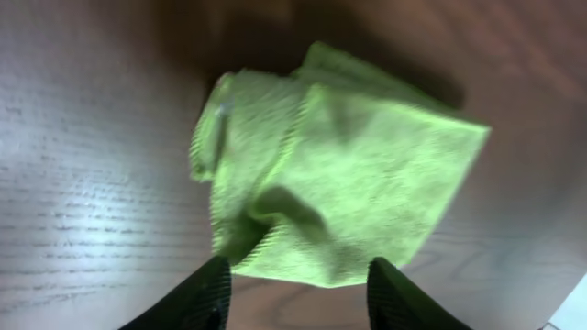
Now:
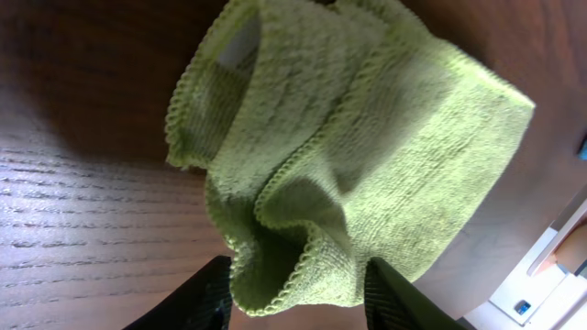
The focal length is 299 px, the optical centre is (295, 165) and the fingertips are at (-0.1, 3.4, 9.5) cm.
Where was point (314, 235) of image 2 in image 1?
[280, 222]
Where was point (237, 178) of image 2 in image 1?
[234, 186]
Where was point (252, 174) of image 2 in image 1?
[244, 183]
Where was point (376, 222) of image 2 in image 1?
[350, 222]
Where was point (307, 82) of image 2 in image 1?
[264, 121]
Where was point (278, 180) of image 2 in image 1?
[259, 185]
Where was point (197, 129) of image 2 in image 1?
[209, 156]
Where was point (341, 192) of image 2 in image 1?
[311, 195]
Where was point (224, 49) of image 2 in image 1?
[219, 107]
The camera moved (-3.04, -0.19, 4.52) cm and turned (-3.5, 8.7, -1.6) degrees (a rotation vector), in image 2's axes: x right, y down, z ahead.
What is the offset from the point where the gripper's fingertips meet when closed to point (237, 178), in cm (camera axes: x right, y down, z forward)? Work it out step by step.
In image 1: (234, 186)
Lens distortion: small
Without the rotation = (234, 186) rotated by (3.5, -8.7, 1.6) degrees = (185, 166)
Disparity in x = 185 − 237 = -52 px
Pixels from centre = 185 − 295 = -110 px
Depth = (focal length × move right − pixels from centre × move ahead) ÷ disparity = (299 × (-3.04) − (-110) × 4.52) ÷ (-52) = (-908.96 − (-497.2)) ÷ (-52) = -411.76 ÷ (-52) = 7.9 cm
Right of the camera = (x − centre x) × depth ÷ focal length = (237 − 295) × 7.9 ÷ 299 = -1.5 cm
Down from the camera = (y − centre y) × depth ÷ focal length = (178 − 165) × 7.9 ÷ 299 = 0.3 cm
From the fingertips = (right, down, depth) − fingertips = (-1.5, 0.3, 7.9) − (-0.1, 3.4, 9.5) = (-1.4, -3.1, -1.6) cm
Between the fingers? no
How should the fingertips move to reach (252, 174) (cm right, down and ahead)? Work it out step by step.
In image 1: (244, 183)
Lens distortion: small
Without the rotation = (244, 183) rotated by (3.5, -8.7, 1.6) degrees = (196, 163)
Disparity in x = 196 − 252 = -56 px
Pixels from centre = 196 − 295 = -99 px
Depth = (focal length × move right − pixels from centre × move ahead) ÷ disparity = (299 × (-3.04) − (-99) × 4.52) ÷ (-56) = (-908.96 − (-447.48)) ÷ (-56) = -461.48 ÷ (-56) = 8.2 cm
Right of the camera = (x − centre x) × depth ÷ focal length = (252 − 295) × 8.2 ÷ 299 = -1.2 cm
Down from the camera = (y − centre y) × depth ÷ focal length = (174 − 165) × 8.2 ÷ 299 = 0.2 cm
From the fingertips = (right, down, depth) − fingertips = (-1.2, 0.2, 8.2) − (-0.1, 3.4, 9.5) = (-1.1, -3.2, -1.3) cm
Between the fingers? no
